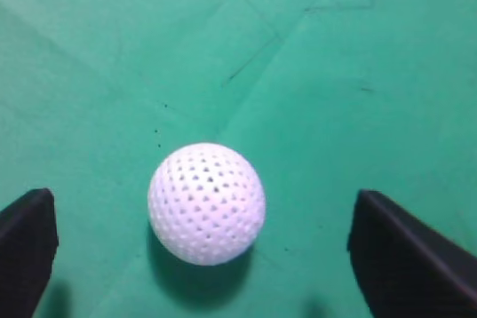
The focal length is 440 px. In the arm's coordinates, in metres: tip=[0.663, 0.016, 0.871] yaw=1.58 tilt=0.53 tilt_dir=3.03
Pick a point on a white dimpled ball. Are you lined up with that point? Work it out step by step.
White dimpled ball: at (205, 195)
Where the gripper would land: (204, 218)
Error right in the image ≈ 0.000 m
Error up in the image ≈ 0.006 m
Image right, in the arm's axes = (cos(yaw), sin(yaw)) = (cos(1.58), sin(1.58)) = (-0.009, 1.000)
Image up, in the arm's axes = (-sin(yaw), cos(yaw)) = (-1.000, -0.009)
Move = error right * image right + error up * image up = 0.000 * (-0.009, 1.000) + 0.006 * (-1.000, -0.009) = (-0.006, 0.000) m
Goal = tip + move = (0.663, 0.016) + (-0.006, 0.000) = (0.657, 0.016) m
Distance to move = sqrt((-0.006)^2 + 0.000^2) = 0.006 m
Lined up (within 0.02 m)? 0.006 < 0.02, so yes
